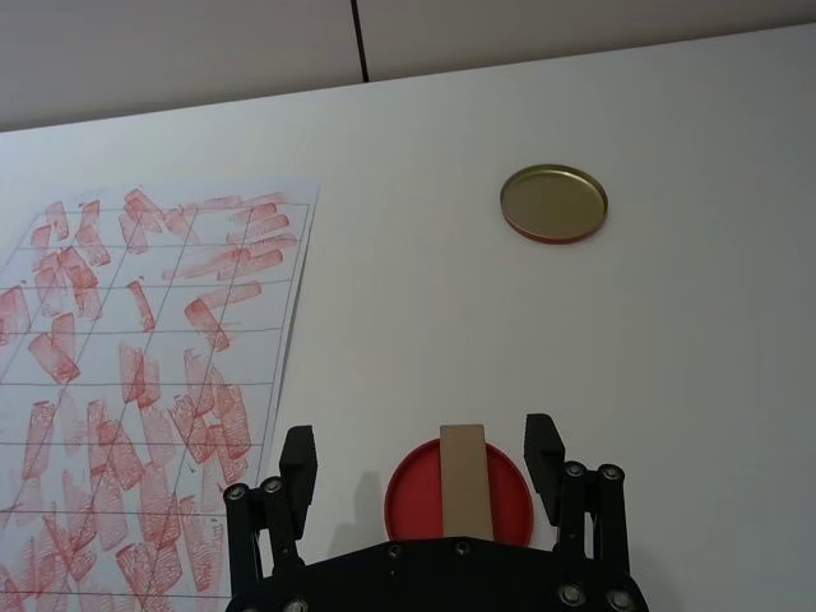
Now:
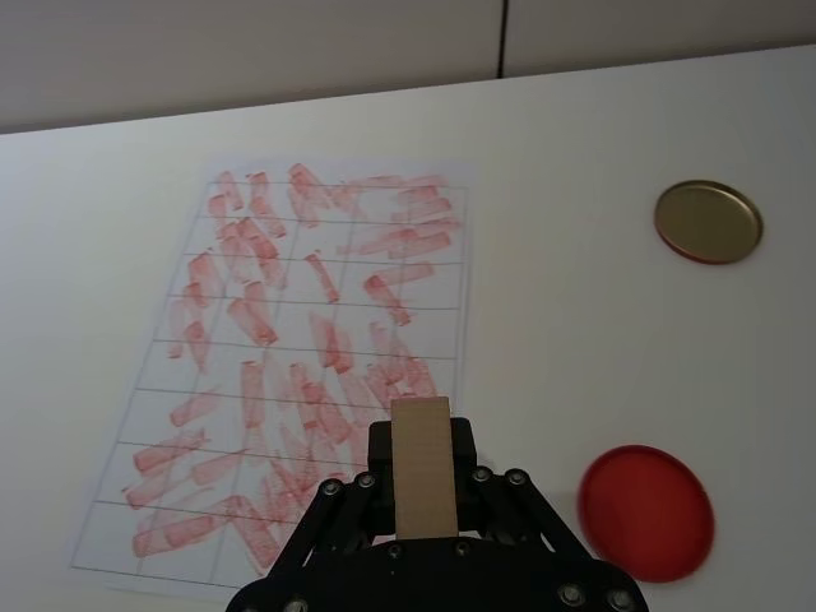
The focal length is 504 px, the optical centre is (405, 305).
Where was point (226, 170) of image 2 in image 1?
[58, 200]
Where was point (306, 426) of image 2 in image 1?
[93, 472]
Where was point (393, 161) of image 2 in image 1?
[235, 181]
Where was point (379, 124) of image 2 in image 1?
[226, 146]
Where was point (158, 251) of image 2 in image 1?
out of view
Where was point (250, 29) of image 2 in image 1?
[87, 57]
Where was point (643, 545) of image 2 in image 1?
hidden
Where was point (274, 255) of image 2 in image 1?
[93, 284]
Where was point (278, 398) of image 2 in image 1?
[67, 441]
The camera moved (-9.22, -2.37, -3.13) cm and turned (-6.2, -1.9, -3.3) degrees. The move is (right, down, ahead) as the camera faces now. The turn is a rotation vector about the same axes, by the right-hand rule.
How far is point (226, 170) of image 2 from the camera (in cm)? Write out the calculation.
In image 1: (58, 200)
Lens distortion: small
Corrected for the turn = (58, 200) rotated by (6.2, 1.9, 3.3) degrees = (80, 125)
Shift in x = 80 − 226 = -146 px
Pixels from centre = 80 − 405 = -325 px
Depth = (focal length × move right − pixels from centre × move ahead) ÷ shift = (504 × (-9.22) − (-325) × (-3.13)) ÷ (-146) = (-4646.88 − 1017.25) ÷ (-146) = -5664.13 ÷ (-146) = 38.8 cm
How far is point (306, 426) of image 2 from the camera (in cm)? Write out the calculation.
In image 1: (93, 472)
Lens distortion: small
Corrected for the turn = (93, 472) rotated by (6.2, 1.9, 3.3) degrees = (117, 394)
Shift in x = 117 − 306 = -189 px
Pixels from centre = 117 − 405 = -288 px
Depth = (focal length × move right − pixels from centre × move ahead) ÷ shift = (504 × (-9.22) − (-288) × (-3.13)) ÷ (-189) = (-4646.88 − 901.44) ÷ (-189) = -5548.32 ÷ (-189) = 29.4 cm
